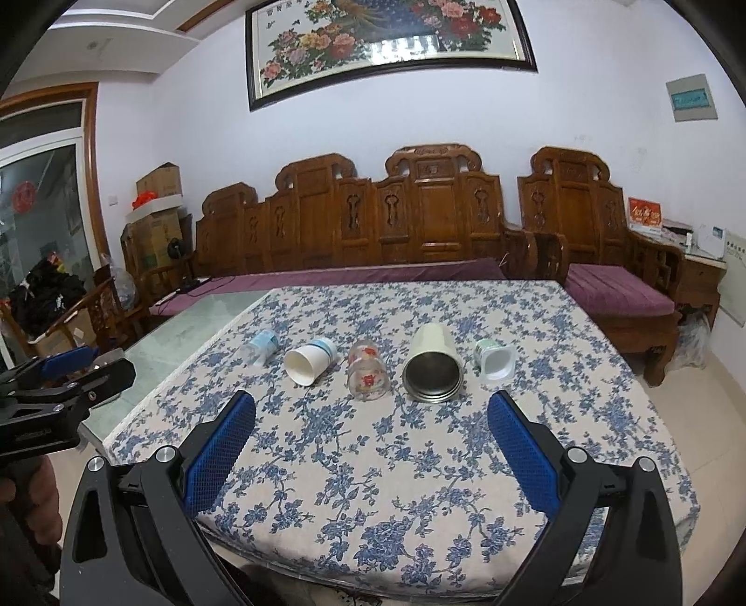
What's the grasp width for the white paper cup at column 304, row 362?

The white paper cup at column 304, row 362: about 5.9 cm.

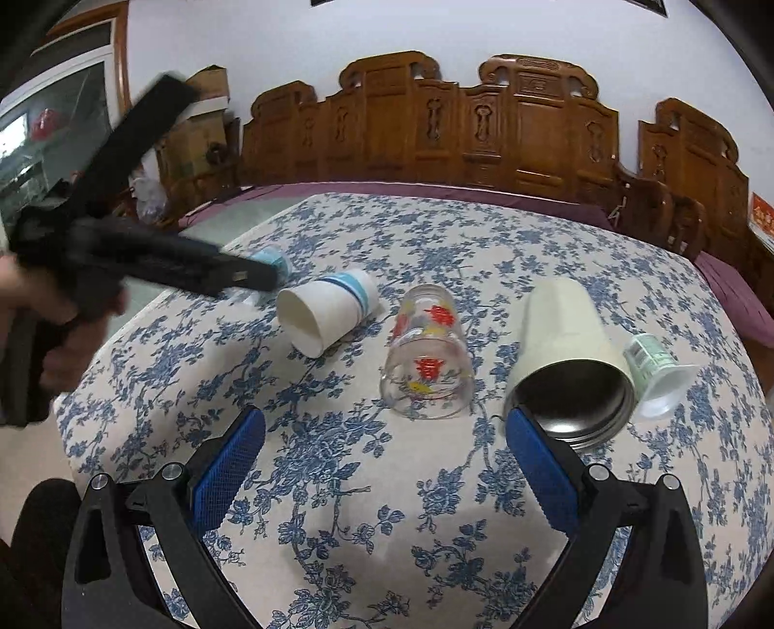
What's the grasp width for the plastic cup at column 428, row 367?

The plastic cup at column 428, row 367: about 5.4 cm.

